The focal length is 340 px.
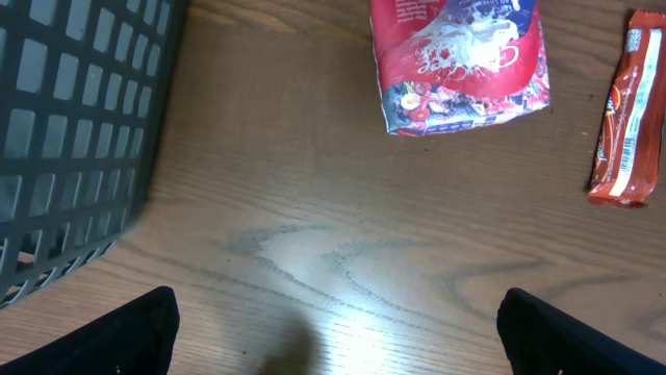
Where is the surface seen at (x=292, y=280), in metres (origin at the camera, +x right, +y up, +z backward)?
(-0.043, -0.094, -0.345)

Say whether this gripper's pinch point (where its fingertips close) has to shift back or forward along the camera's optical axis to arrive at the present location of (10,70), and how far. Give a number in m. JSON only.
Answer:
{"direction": "forward", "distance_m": 0.069}

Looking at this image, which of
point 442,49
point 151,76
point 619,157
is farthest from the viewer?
point 619,157

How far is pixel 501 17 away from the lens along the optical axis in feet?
0.845

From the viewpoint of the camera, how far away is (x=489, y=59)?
263 millimetres

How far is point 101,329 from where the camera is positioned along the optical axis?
0.070 m

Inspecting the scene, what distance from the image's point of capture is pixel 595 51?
0.315 meters

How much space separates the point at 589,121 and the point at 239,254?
0.366 meters

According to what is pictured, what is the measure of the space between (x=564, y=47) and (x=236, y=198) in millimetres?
349

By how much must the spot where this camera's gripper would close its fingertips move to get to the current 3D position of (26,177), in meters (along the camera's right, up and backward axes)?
(-0.173, 0.040, -0.093)

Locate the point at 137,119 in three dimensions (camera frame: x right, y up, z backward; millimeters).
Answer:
(-168, 59, -286)

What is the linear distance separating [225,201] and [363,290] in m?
0.167

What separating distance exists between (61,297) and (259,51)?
13.29 inches

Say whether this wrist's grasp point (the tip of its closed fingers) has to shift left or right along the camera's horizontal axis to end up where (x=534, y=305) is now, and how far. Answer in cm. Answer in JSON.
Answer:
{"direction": "right", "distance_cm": 4.9}

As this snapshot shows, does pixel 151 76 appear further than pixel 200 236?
No

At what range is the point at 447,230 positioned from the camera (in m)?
0.333

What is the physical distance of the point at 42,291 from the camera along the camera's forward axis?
14.26 inches

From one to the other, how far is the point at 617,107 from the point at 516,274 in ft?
0.599

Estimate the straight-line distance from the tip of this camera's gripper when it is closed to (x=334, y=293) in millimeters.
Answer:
259

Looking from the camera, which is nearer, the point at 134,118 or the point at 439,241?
the point at 134,118

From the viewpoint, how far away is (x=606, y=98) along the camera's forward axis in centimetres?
31.7

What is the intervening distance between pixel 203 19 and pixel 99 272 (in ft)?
0.938

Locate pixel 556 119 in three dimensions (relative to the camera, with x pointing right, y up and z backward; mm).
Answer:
(211, 66, -321)

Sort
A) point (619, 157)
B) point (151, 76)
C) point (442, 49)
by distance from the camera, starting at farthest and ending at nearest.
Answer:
point (619, 157), point (151, 76), point (442, 49)

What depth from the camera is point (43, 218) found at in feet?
0.685

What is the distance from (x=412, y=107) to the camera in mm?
274

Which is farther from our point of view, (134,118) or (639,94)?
(639,94)
